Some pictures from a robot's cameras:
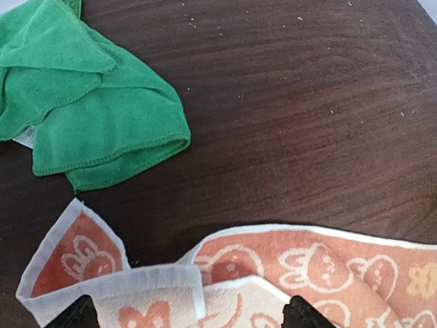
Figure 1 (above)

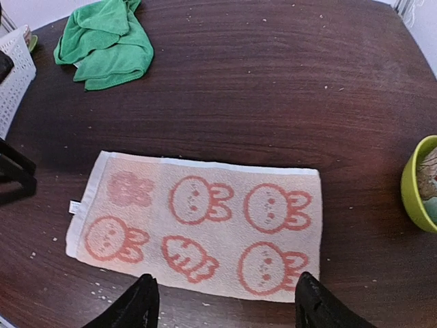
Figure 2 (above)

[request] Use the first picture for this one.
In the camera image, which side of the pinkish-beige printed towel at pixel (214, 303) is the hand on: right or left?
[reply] left
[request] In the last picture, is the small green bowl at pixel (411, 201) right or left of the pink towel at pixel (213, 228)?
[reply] right
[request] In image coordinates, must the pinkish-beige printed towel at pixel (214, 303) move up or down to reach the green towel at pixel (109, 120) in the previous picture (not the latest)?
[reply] up
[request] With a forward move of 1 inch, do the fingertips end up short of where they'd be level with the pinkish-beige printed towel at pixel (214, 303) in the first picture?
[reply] Yep
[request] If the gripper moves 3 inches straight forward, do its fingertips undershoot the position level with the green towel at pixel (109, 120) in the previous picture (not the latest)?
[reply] Yep
